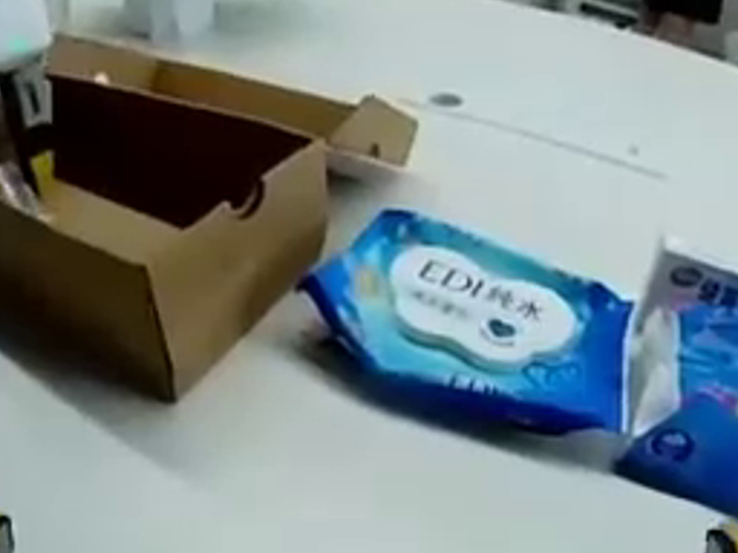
What's the straight distance from the brown cardboard box at 162,303 over to the wipes pack at 471,326?
Answer:
15.9 centimetres
What's the camera's distance to the wipes pack at 471,326?
Answer:
31.9 centimetres
I want to know how far the brown cardboard box at 162,303 is from the camera.
Answer:
27.1 centimetres
Next: overall length of the wipes pack at 471,326.
Answer:
17.5 centimetres
